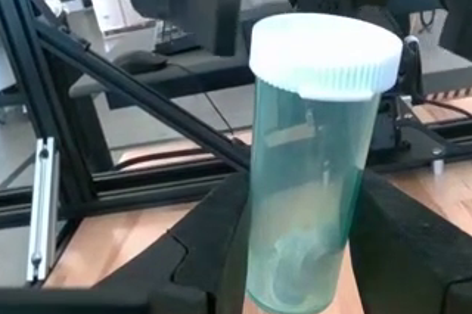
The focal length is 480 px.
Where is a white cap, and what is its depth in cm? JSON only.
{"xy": [326, 56], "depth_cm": 8.0}
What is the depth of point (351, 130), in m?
0.087
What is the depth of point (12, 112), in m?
3.755
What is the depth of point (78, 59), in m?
0.501
